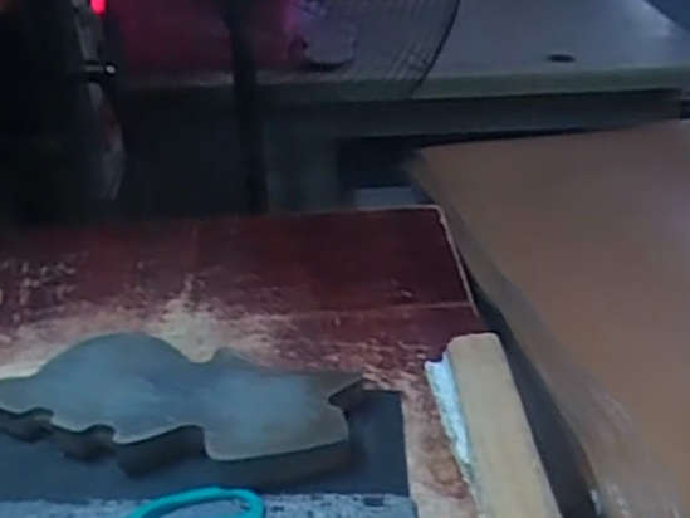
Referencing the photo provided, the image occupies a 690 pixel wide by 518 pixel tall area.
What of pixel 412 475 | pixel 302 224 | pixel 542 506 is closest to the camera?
pixel 542 506

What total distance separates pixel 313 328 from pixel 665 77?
1.52 meters

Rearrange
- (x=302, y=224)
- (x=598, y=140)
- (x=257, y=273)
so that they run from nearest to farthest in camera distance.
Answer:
(x=257, y=273) < (x=302, y=224) < (x=598, y=140)

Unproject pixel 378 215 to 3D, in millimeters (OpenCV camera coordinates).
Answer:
(30, -39, 783)

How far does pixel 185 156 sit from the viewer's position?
1.40 meters

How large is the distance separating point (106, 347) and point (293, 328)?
0.13 m

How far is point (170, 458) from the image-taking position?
1.630ft

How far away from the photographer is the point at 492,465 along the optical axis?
499 millimetres

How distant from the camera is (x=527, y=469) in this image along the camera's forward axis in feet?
1.60

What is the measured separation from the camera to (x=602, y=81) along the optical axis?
1792mm

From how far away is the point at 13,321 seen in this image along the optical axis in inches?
25.92

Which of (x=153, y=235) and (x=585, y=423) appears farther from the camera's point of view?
(x=585, y=423)

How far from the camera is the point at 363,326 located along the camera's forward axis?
0.64 m

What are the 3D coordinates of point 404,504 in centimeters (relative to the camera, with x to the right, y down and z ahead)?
(3.3, 13.5, 48.3)

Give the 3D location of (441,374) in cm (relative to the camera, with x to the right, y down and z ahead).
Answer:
(6.4, 7.6, 57.8)

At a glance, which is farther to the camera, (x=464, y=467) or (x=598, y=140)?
(x=598, y=140)

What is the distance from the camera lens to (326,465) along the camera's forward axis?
486 mm

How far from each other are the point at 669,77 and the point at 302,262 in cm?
143.4

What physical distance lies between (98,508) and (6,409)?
0.09 meters

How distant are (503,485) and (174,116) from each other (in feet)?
3.40

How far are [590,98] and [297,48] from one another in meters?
0.62

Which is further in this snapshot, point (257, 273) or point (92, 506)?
point (257, 273)

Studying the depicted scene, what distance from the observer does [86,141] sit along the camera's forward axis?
1061mm
